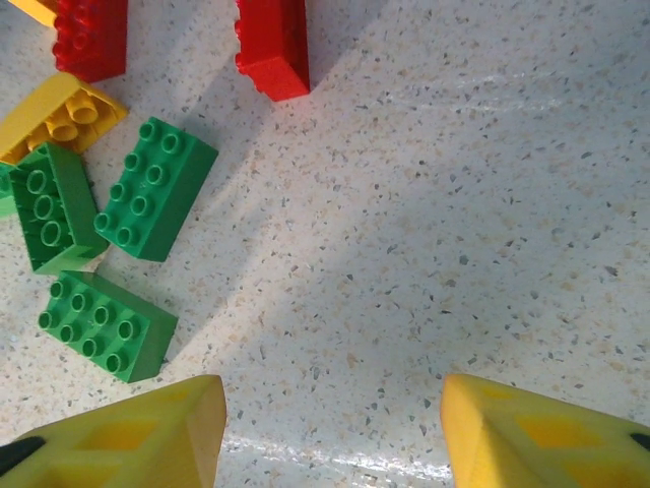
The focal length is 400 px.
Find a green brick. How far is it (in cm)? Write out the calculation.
Location: (152, 188)
Edges: (124, 250), (183, 131)
Span in pixels = √((183 - 124)² + (250 - 131)²) = 133 px
Actual span ≈ 6.3 cm
Distance from the camera = focal length × actual span / span in pixels = 400 × 6.3 / 133 = 18.9 cm
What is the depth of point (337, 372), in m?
0.17
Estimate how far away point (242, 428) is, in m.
0.18
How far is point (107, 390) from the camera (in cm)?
20.4
